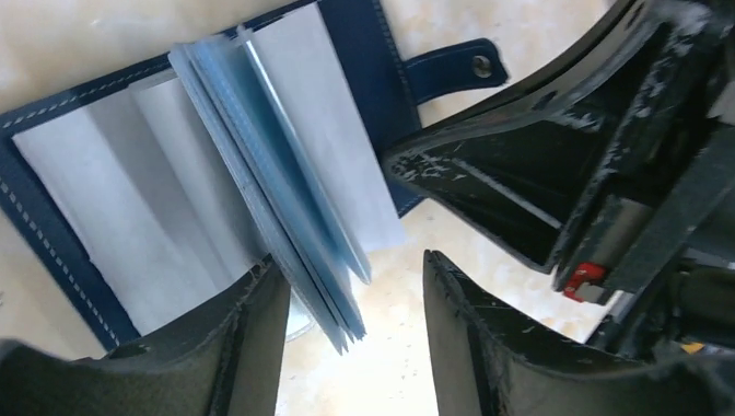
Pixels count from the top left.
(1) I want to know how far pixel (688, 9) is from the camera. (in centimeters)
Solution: Close to 10.8 cm.
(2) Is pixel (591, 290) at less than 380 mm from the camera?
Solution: yes
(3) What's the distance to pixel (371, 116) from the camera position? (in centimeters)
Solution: It's 21.1 cm away.
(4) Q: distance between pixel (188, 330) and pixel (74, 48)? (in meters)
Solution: Around 0.111 m, point to point.
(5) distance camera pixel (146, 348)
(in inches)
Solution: 2.9 in or so.
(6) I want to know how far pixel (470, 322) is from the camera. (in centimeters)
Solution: Roughly 9.0 cm.
